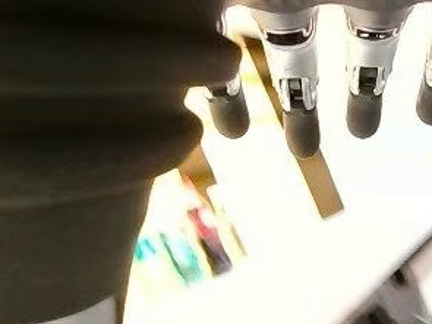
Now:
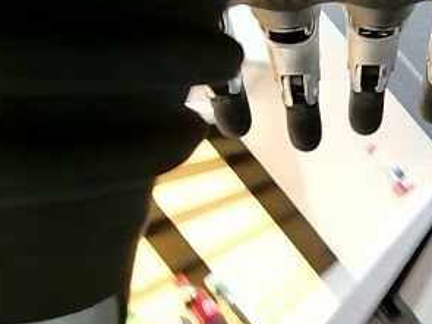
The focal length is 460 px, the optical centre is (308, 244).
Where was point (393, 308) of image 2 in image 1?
[400, 278]
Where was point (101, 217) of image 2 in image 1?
on the gripper
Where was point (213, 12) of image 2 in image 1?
on the gripper
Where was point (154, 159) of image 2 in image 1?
on the gripper
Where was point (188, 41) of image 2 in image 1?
on the gripper
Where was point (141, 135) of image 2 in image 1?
on the gripper
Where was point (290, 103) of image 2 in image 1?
on the gripper
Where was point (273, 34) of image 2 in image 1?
on the gripper
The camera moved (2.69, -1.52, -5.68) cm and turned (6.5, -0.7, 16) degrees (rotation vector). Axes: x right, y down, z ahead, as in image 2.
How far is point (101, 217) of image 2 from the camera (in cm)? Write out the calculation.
In image 1: it moves with the camera, so can't triangulate
Estimated depth ≈ 6.2 cm
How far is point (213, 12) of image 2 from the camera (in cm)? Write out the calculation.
In image 1: it moves with the camera, so can't triangulate
Estimated depth ≈ 6.1 cm
